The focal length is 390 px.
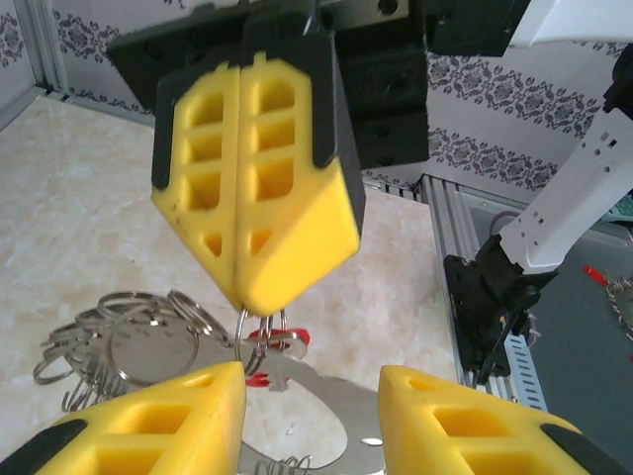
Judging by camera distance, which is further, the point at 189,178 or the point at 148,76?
the point at 148,76

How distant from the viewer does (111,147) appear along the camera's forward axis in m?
0.61

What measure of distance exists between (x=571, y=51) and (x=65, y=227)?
78.2 centimetres

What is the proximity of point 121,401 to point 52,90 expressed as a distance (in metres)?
0.82

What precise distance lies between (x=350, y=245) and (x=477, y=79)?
66.1 centimetres

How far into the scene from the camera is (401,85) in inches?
5.20

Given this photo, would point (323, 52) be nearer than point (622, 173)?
Yes

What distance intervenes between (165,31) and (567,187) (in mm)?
423

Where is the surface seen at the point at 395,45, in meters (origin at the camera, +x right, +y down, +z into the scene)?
(0.028, -0.065, 0.127)

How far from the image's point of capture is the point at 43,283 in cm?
44.4

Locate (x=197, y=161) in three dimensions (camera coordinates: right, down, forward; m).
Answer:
(-0.031, -0.022, 0.107)

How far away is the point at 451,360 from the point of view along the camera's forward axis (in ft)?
1.73

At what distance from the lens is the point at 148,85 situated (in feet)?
0.44

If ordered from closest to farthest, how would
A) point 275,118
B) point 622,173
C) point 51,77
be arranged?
point 275,118, point 622,173, point 51,77

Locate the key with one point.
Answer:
[280, 339]

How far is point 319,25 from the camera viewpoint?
11.2 centimetres

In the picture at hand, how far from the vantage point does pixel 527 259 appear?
18.00 inches

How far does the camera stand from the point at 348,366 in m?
0.48
